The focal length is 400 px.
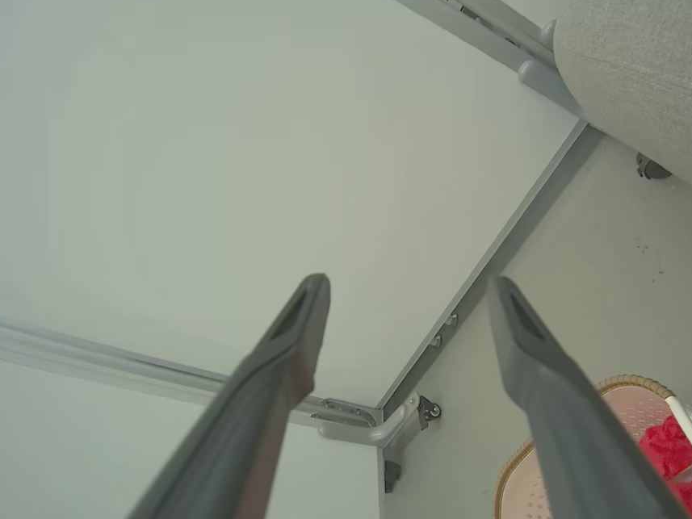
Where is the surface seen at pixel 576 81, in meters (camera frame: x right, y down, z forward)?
(0.243, -0.190, 0.389)

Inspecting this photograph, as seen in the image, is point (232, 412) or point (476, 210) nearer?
point (232, 412)

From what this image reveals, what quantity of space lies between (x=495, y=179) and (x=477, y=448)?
554 mm

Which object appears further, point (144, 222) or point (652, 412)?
point (144, 222)

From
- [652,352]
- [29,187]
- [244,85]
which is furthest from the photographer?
[29,187]

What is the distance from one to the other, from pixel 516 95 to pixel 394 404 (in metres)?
0.89

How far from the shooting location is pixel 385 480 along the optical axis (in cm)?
106.8

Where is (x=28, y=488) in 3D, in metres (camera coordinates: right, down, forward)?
(-0.564, 0.409, 0.750)

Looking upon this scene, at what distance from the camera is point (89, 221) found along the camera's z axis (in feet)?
2.77

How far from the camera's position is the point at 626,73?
11.09 inches

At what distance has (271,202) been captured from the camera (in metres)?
0.81

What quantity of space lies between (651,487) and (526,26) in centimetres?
75.0

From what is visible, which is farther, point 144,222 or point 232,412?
point 144,222

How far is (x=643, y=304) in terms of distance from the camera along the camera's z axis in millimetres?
534

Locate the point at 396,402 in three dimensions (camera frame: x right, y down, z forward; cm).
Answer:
(14.9, 42.5, 117.0)

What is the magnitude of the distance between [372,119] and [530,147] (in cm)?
31.2

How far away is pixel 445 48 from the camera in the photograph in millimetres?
646

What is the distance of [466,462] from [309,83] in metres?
0.81

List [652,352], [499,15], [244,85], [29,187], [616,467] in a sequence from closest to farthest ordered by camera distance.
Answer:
[616,467], [652,352], [499,15], [244,85], [29,187]

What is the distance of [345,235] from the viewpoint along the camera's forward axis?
2.795 feet

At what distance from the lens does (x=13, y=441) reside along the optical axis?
0.79 m

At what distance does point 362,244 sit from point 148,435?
602 millimetres

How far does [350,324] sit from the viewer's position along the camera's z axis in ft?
3.25
